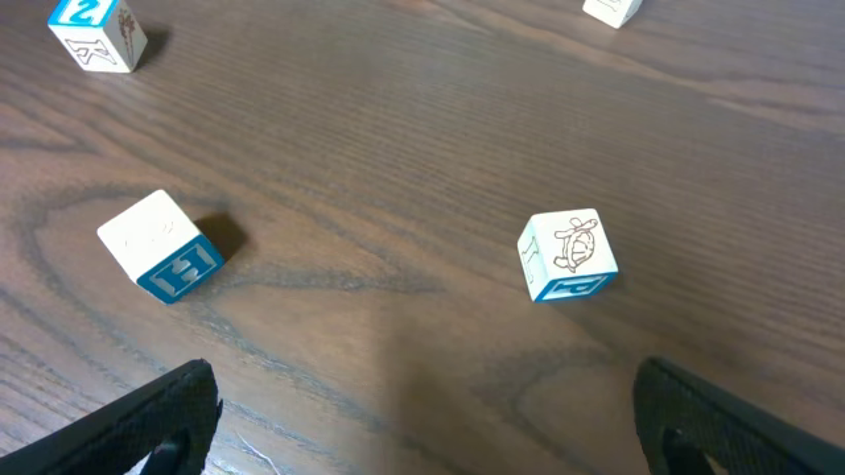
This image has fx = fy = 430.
How much does the wrist need to advance for the fingertips to be even with the block @ (168,257)?
Answer:
0.076 meters
The block @ (168,257) sideways from the fingers: how far?
Answer:
left by 0.099 meters
